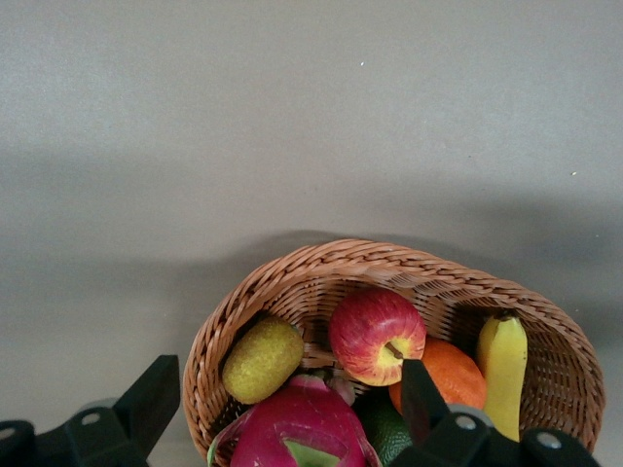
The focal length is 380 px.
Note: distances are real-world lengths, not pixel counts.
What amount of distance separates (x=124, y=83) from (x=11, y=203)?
0.130 m

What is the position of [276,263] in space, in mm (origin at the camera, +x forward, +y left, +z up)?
(256, 25, -17)

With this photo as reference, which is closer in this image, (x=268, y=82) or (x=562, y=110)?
(x=268, y=82)

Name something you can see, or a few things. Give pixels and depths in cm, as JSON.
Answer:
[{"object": "yellow-green fruit", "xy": [261, 359], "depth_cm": 26.7}, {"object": "apple", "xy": [377, 336], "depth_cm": 26.3}]

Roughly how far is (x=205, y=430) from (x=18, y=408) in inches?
7.44

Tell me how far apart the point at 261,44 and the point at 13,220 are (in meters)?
0.237

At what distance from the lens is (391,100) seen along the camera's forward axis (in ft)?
0.983

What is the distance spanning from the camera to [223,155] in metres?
0.298

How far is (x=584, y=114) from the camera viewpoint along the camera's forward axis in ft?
1.040

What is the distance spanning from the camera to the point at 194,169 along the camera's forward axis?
0.298 m

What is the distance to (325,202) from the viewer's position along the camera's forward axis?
1.032 feet

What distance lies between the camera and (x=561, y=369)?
32.0 centimetres

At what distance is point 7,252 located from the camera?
0.300 metres

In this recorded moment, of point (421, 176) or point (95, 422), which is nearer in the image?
point (95, 422)

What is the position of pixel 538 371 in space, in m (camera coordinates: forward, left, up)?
(0.343, -0.206, -0.122)

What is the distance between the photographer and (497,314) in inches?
11.83

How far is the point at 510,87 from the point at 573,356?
8.81 inches

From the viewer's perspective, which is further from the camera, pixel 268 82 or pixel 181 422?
pixel 181 422
